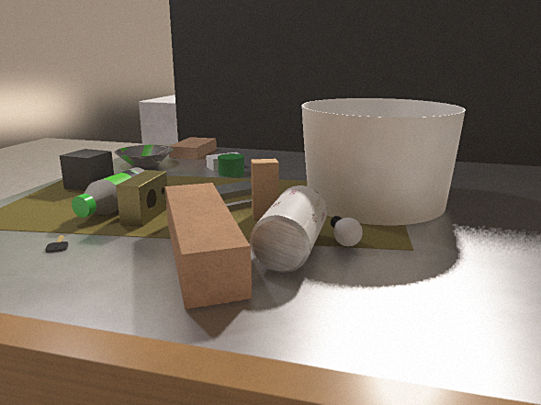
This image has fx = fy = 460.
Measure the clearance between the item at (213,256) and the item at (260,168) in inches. 2.1
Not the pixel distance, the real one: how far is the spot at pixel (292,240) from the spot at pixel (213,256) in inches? 3.7
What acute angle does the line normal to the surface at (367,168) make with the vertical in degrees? 85
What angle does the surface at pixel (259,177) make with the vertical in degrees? 0
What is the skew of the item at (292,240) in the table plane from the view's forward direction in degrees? 16
